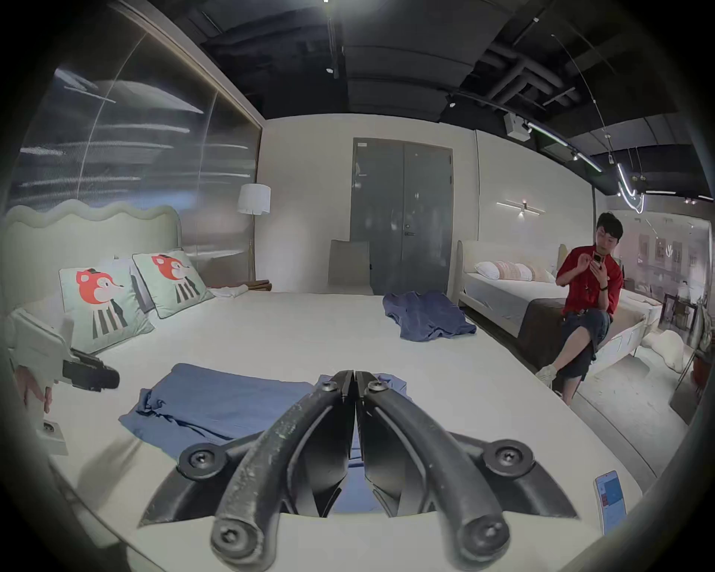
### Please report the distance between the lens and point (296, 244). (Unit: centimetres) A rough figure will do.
273

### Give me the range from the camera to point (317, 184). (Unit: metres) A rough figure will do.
2.60

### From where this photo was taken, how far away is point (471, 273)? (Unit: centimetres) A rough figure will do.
259

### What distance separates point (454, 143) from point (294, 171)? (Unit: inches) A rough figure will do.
94

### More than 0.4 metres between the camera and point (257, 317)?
Yes

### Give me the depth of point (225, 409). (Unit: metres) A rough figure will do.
0.33

